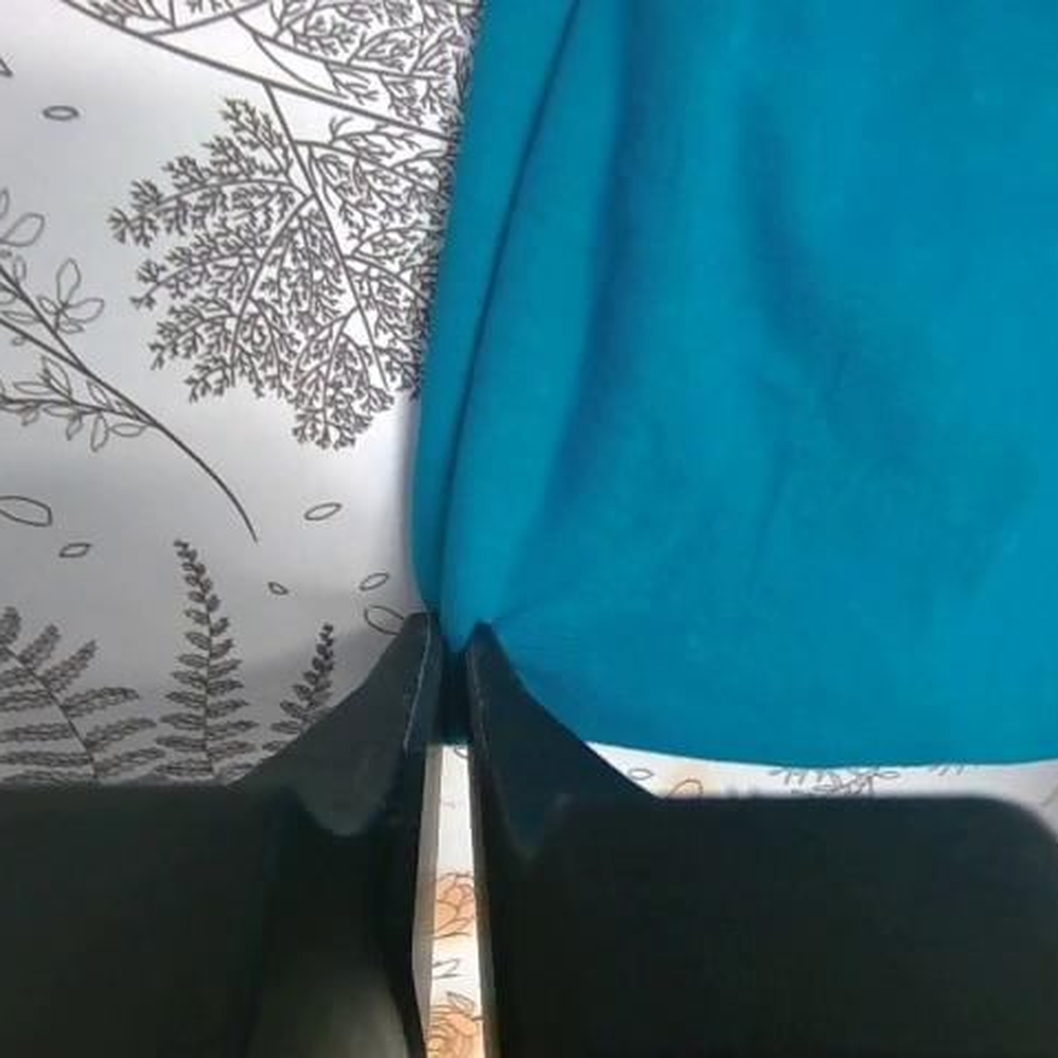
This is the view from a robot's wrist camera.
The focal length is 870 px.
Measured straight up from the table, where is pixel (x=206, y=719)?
about 0 mm
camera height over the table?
about 130 mm
